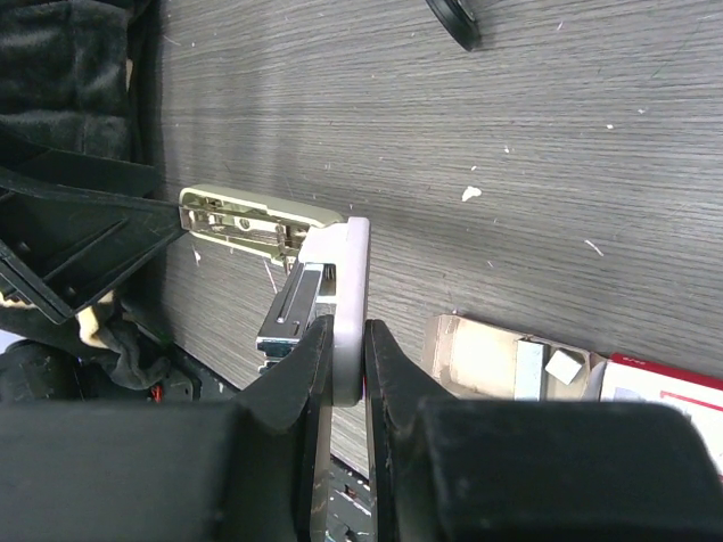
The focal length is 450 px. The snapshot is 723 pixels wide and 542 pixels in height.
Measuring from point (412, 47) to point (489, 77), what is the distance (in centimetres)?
5.3

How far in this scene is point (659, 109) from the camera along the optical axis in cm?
17.6

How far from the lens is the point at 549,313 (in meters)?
0.209

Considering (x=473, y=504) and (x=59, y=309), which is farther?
(x=59, y=309)

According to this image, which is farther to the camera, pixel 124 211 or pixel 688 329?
pixel 124 211

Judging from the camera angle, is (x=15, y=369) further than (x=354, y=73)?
Yes

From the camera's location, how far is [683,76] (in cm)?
17.0

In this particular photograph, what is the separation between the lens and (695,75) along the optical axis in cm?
16.8

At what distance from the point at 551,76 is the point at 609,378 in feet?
0.438

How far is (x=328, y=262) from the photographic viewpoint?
17.1cm

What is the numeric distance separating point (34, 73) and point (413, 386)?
17.73 inches

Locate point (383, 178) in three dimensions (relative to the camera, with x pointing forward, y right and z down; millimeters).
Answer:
(267, 13, -55)

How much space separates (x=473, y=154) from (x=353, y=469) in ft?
0.708

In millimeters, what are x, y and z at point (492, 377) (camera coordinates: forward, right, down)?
(228, 67, 54)

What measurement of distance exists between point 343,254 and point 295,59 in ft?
0.667

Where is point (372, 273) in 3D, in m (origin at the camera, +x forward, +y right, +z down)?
(0.277, 0.007, 0.002)

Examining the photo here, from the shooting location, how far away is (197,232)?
0.796ft

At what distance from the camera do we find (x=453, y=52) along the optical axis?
0.759 feet

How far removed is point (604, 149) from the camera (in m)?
0.189

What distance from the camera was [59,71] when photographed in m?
0.384

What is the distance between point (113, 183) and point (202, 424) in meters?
0.326

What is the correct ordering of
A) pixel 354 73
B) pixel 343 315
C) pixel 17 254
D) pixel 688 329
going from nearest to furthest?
1. pixel 343 315
2. pixel 688 329
3. pixel 17 254
4. pixel 354 73

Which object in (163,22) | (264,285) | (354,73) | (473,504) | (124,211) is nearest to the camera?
(473,504)
